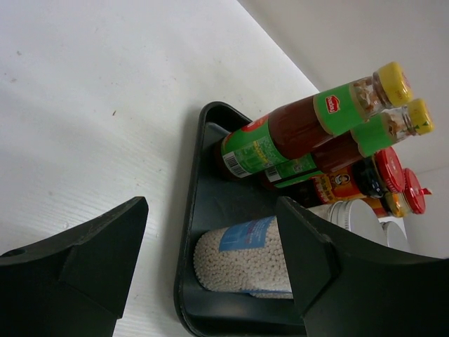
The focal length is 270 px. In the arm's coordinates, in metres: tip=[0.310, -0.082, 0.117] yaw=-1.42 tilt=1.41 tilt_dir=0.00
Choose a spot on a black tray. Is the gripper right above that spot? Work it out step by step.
Black tray: at (219, 203)
Spot straight below the gripper: (123, 236)
Error right in the picture ≈ 0.100 m
Error up in the picture ≈ 0.053 m
Picture right, in the arm's axes = (cos(yaw), sin(yaw)) = (cos(-1.42), sin(-1.42)) = (0.150, -0.989)
Picture up, in the arm's axes = (-sin(yaw), cos(yaw)) = (0.989, 0.150)
Move = error right × picture right + error up × picture up = 0.100 × (0.150, -0.989) + 0.053 × (0.989, 0.150) = (0.067, -0.091) m
New position = tip + move = (0.310, -0.082) + (0.067, -0.091) = (0.377, -0.173) m
Length of the move = √(0.067² + (-0.091)²) = 0.113 m
Lined up (within 0.02 m)? 0.113 ≥ 0.02, so no
